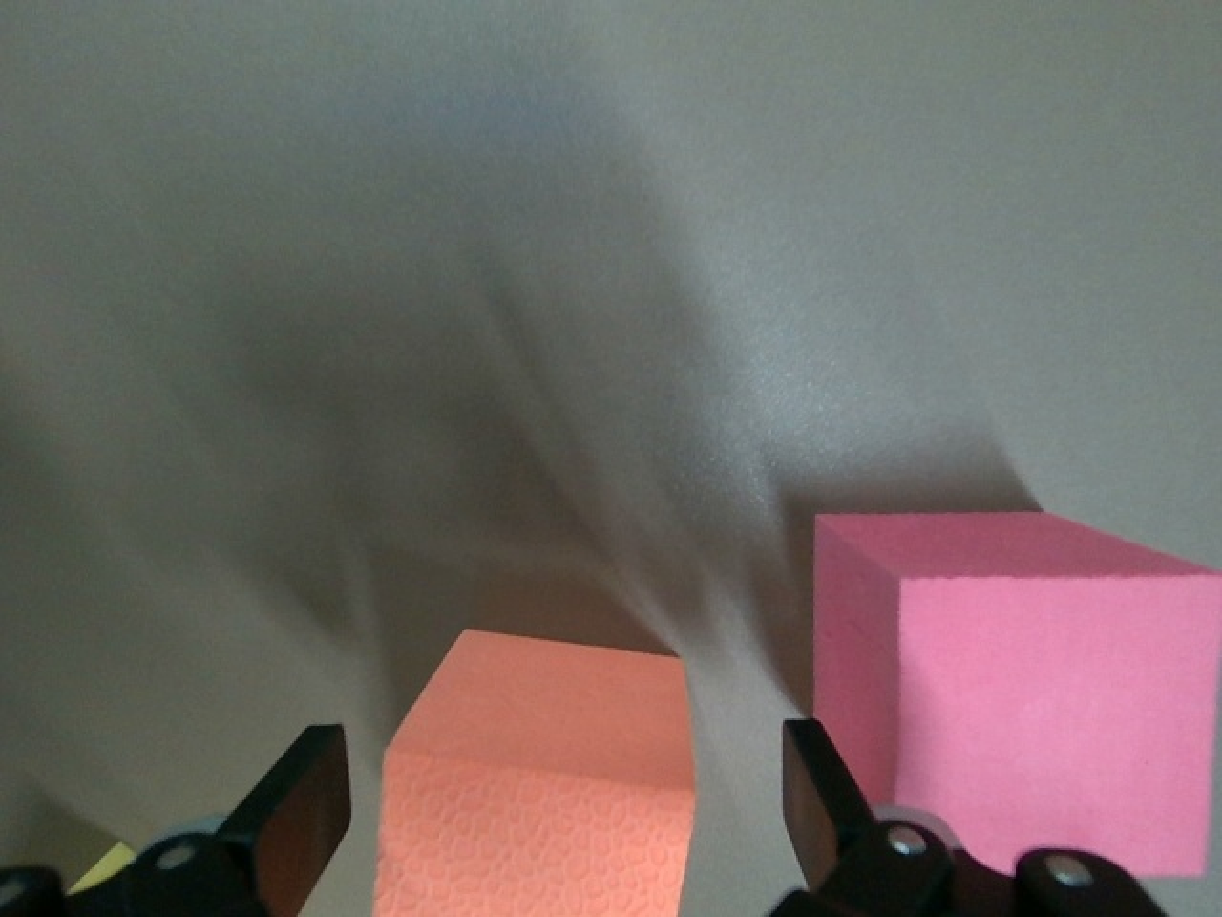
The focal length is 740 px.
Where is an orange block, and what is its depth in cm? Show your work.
Location: (543, 763)
Opposite edges: (384, 770), (692, 793)
Size in pixels = √((692 − 384)² + (793 − 770)²) = 309 px
Actual size ≈ 5.7 cm
Distance = focal length × actual size ÷ size in pixels = 740 × 5.7 ÷ 309 = 13.7 cm
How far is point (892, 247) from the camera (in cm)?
17.9
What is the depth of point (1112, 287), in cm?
17.9
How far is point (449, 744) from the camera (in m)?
0.140
